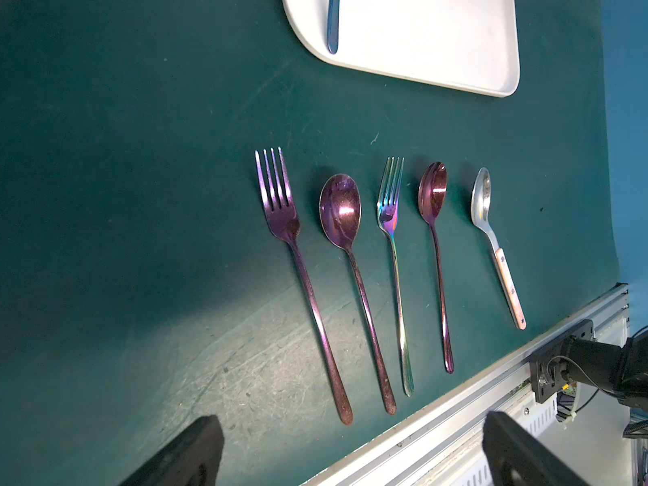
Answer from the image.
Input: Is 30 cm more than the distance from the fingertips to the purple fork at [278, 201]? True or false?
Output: True
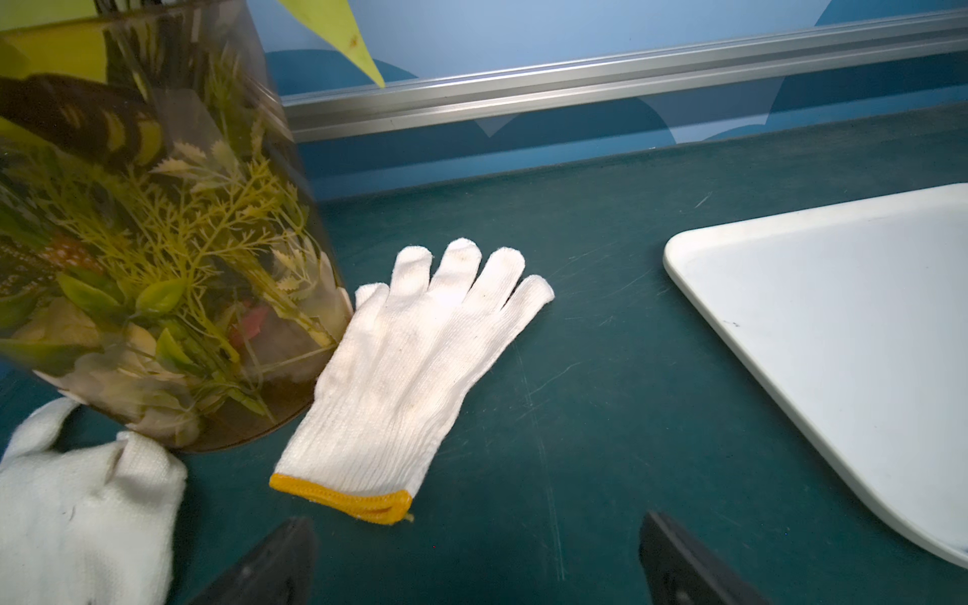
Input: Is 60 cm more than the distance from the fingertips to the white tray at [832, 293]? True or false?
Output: True
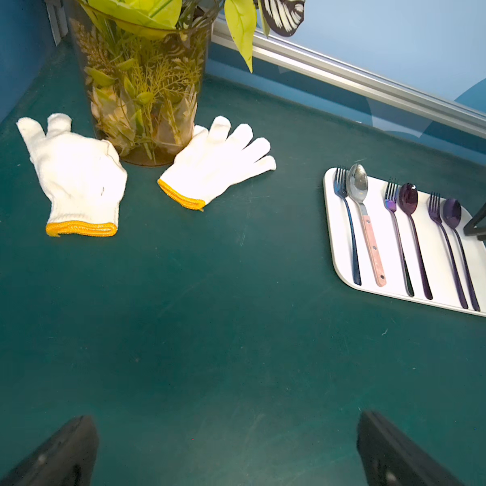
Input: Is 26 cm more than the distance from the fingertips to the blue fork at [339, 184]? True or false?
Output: False
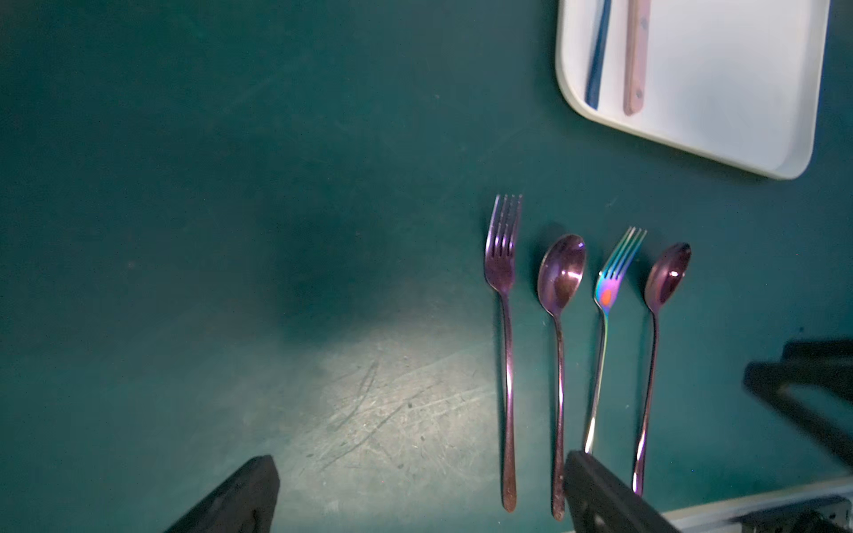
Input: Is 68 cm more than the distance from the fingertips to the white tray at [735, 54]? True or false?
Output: True
